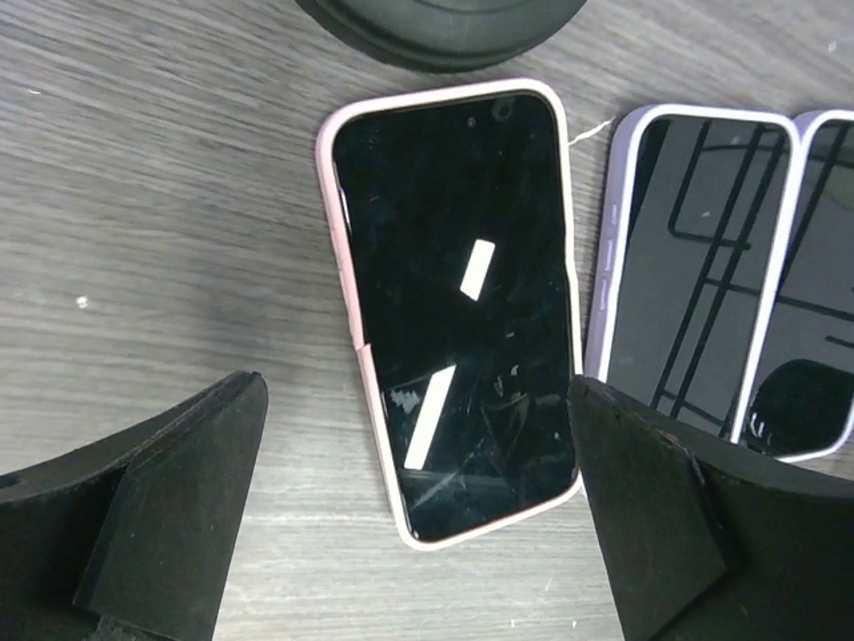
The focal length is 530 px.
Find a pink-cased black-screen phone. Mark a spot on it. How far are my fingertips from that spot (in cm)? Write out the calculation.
Where the fingertips would meet: at (416, 387), depth ≈ 14.9 cm
Pink-cased black-screen phone: at (454, 295), depth ≈ 16.5 cm
Ahead = object depth - fingertip depth = 16.5 - 14.9 = 1.6 cm
Right of the fingertips ≈ 1.2 cm
Down from the fingertips ≈ -2.7 cm
Distance = sqrt(ahead^2 + right^2 + down^2) = sqrt(1.6^2 + 1.2^2 + (-2.7)^2) = 3.4 cm
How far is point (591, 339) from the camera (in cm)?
19.4
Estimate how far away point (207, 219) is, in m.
0.143
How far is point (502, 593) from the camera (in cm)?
21.9
